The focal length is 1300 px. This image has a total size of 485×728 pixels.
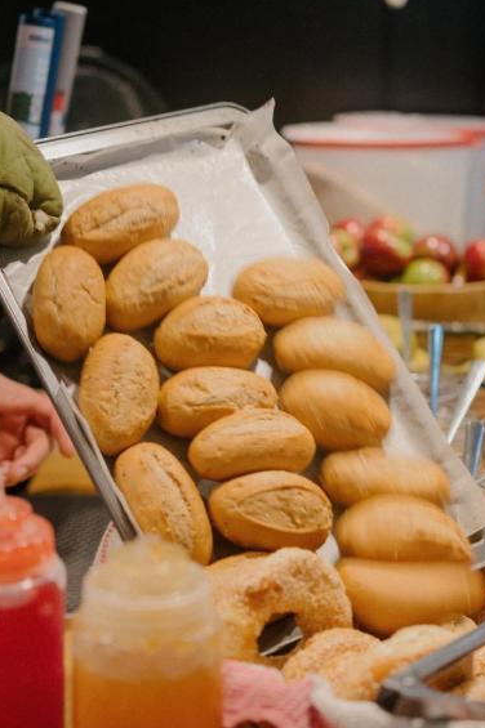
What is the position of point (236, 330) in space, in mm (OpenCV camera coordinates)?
(-5, -28, 1068)

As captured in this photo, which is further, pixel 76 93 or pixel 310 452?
pixel 76 93

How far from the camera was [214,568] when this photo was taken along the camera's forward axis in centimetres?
96

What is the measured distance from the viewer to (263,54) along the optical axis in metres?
3.76

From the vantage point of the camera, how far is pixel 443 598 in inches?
38.4

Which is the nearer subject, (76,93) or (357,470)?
(357,470)

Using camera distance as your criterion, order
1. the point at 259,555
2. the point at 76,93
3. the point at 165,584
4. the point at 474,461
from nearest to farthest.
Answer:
the point at 165,584 → the point at 259,555 → the point at 474,461 → the point at 76,93

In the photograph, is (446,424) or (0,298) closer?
(0,298)

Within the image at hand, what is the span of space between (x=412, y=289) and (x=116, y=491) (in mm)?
1575

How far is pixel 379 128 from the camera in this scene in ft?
10.2

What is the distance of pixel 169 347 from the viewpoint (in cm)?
107

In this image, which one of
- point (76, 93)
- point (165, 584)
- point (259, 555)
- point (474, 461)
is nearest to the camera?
point (165, 584)

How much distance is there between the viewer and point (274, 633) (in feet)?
3.13

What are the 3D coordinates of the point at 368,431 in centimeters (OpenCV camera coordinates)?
(10, 5, 107)

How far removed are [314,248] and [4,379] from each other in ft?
1.74

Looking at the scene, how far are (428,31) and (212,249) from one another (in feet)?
9.04

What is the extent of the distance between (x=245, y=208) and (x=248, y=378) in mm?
214

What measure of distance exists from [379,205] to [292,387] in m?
1.85

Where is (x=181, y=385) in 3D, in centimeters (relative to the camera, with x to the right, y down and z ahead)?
(-5, 2, 104)

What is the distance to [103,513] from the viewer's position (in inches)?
70.4

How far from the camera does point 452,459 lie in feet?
3.63

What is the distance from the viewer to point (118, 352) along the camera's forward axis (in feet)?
3.41

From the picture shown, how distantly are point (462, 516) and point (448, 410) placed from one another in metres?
0.37
